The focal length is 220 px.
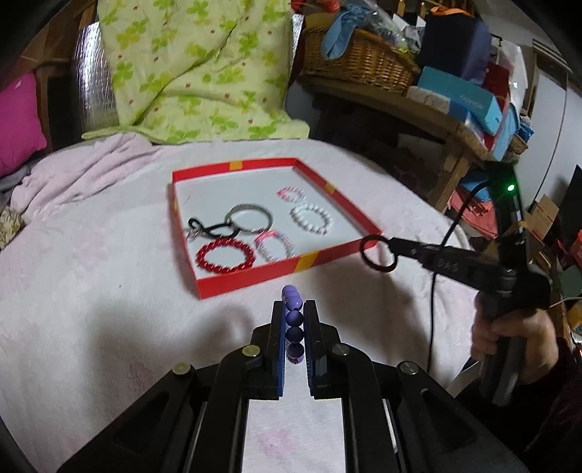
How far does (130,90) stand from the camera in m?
0.50

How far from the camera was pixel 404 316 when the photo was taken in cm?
24.3

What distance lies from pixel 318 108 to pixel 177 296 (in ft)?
3.82

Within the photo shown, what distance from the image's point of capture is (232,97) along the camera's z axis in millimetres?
666

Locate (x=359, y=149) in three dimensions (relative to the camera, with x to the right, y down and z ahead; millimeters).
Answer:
(342, -500, 995)

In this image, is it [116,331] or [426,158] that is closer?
[116,331]

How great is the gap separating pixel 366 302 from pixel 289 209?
19.0cm

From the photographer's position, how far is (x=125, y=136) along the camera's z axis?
40.3 cm

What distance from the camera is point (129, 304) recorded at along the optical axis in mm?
195

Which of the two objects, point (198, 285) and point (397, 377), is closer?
point (397, 377)

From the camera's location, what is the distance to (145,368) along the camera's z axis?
152mm

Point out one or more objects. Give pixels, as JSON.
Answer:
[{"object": "purple bracelet", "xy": [293, 320]}]

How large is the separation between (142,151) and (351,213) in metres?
0.53

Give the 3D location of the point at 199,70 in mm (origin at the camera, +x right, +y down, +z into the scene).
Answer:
(-353, -698, 602)

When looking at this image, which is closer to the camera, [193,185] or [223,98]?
[193,185]

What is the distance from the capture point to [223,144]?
0.57m

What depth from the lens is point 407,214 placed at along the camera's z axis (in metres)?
0.45

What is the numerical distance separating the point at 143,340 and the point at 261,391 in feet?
0.58
